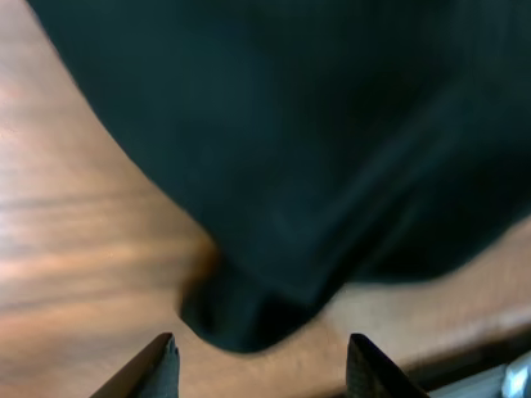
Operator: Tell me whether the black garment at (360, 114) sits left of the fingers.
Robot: no
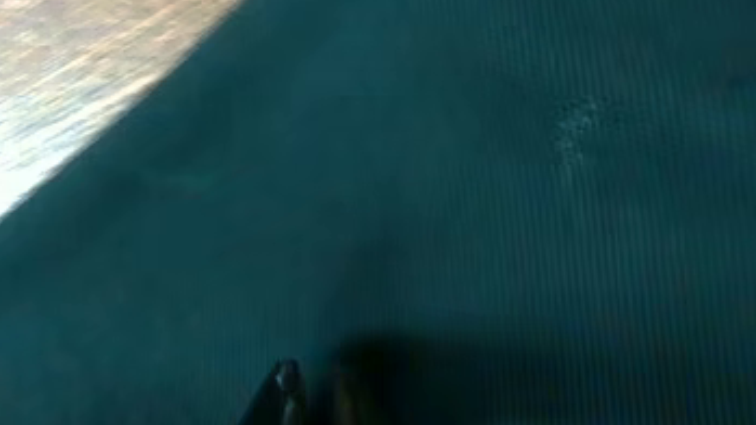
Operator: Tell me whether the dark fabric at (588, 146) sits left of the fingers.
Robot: no
